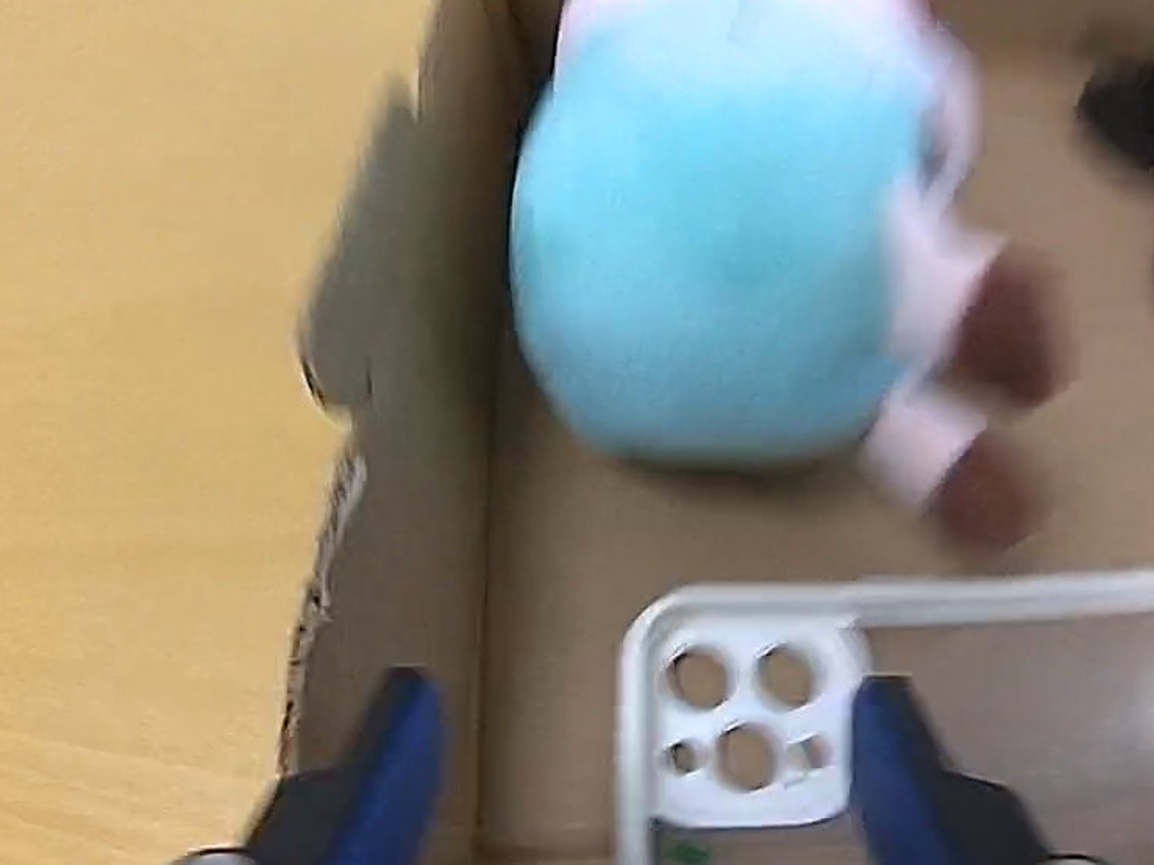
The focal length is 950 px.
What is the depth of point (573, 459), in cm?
23.4
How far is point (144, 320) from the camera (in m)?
0.255
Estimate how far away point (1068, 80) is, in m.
0.321
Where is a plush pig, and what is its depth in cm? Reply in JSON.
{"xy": [745, 263], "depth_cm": 17.4}
